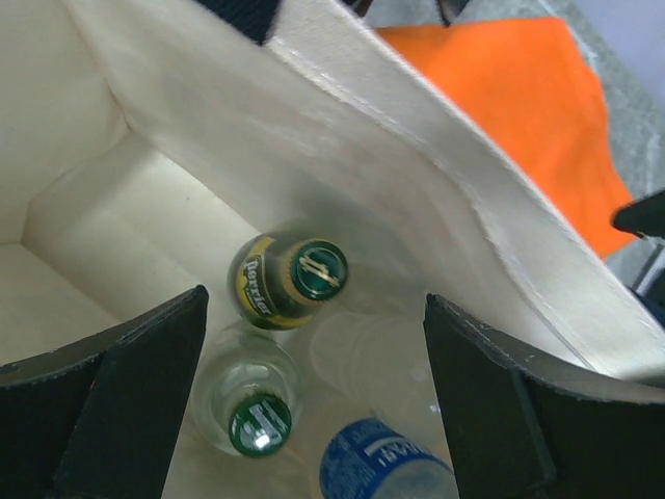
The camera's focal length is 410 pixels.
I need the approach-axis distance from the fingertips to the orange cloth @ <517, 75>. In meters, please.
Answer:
0.314 m forward.
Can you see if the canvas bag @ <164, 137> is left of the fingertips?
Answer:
yes
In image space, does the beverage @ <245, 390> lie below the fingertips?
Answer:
Yes.
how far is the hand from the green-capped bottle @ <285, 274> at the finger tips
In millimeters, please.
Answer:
The fingertips are 27 mm from the green-capped bottle @ <285, 274>.
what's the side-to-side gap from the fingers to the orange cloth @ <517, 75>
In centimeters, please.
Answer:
Around 18.8 cm right.
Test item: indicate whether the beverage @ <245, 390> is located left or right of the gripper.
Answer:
The answer is left.
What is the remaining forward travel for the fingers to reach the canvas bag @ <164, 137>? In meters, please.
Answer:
Around 0.169 m forward.
